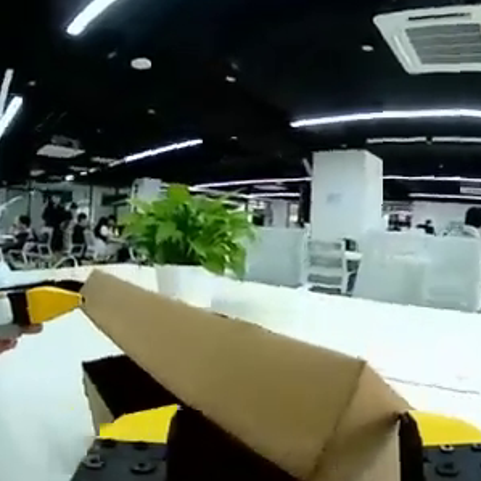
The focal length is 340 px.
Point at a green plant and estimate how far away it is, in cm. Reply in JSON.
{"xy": [184, 230], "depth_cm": 79.4}
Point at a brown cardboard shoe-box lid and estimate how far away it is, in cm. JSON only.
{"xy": [288, 444], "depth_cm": 8.4}
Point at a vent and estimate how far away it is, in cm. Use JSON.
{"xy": [444, 39], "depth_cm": 188.2}
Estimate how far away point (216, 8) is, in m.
2.093
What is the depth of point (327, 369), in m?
0.095
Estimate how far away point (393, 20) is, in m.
1.808
